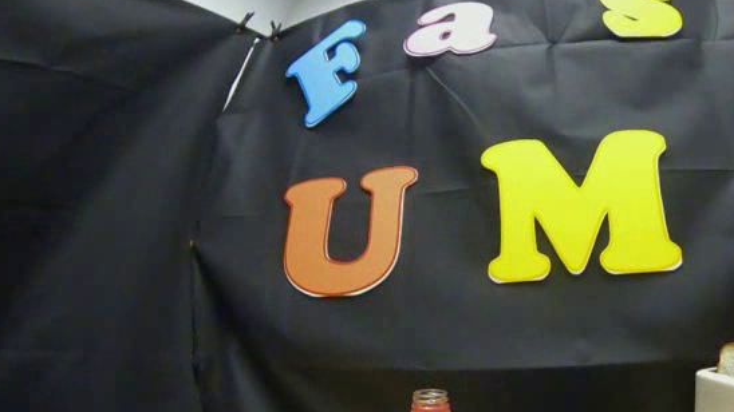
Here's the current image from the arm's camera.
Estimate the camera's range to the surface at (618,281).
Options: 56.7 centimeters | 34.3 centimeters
56.7 centimeters
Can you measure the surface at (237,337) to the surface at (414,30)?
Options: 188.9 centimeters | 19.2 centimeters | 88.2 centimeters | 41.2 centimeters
88.2 centimeters
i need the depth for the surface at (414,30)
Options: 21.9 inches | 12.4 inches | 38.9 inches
38.9 inches
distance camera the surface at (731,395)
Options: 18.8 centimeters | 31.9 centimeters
31.9 centimeters
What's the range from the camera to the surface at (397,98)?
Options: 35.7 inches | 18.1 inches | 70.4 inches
35.7 inches
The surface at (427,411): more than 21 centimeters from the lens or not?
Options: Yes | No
Yes
